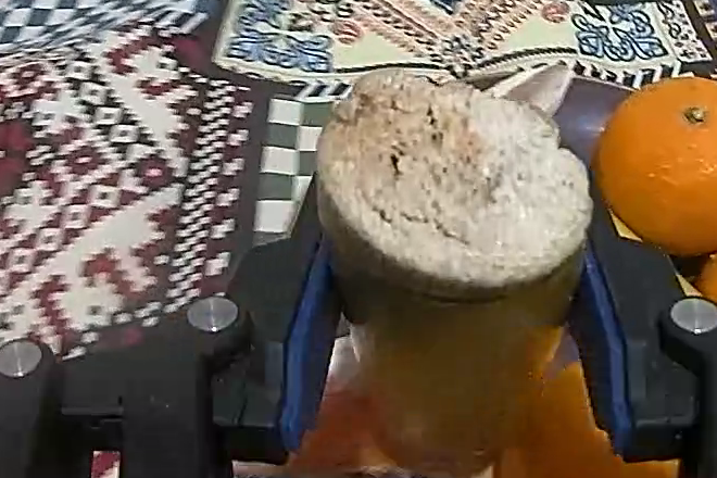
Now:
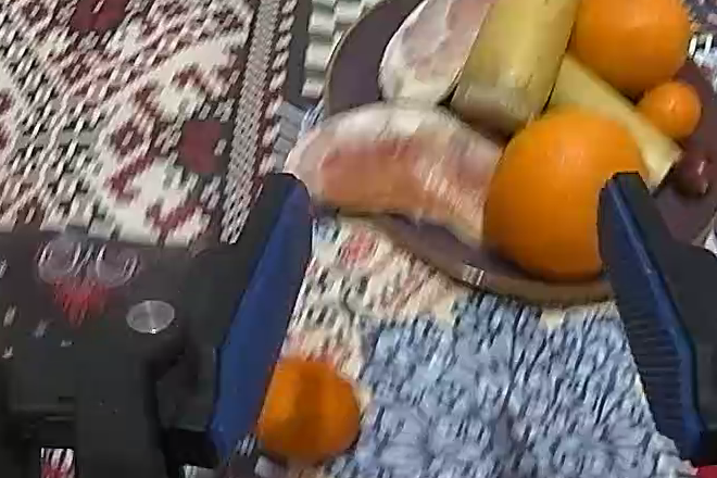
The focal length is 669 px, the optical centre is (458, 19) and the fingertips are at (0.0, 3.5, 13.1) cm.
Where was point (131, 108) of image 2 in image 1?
[35, 310]
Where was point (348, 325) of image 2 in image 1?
out of view
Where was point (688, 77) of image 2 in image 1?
out of view
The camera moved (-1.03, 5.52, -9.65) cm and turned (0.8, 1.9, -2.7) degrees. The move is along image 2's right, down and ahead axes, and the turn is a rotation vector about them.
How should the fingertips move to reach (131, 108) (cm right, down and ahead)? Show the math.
Same point in image 1: (35, 310)
Lens distortion: too large to triangulate
Depth ≈ 26.8 cm
Right of the camera ≈ -14.4 cm
Down from the camera ≈ 3.9 cm
Offset = (right, down, depth) - fingertips = (-14.4, 3.9, 26.8) - (0.0, 3.5, 13.1) = (-14.4, 0.4, 13.7) cm
Between the fingers? no
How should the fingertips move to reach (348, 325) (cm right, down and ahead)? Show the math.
Same point in image 1: out of view, so can't triangulate
Depth ≈ 22.5 cm
Right of the camera ≈ -4.0 cm
Down from the camera ≈ 11.2 cm
Offset = (right, down, depth) - fingertips = (-4.0, 11.2, 22.5) - (0.0, 3.5, 13.1) = (-4.0, 7.7, 9.4) cm
Between the fingers? no
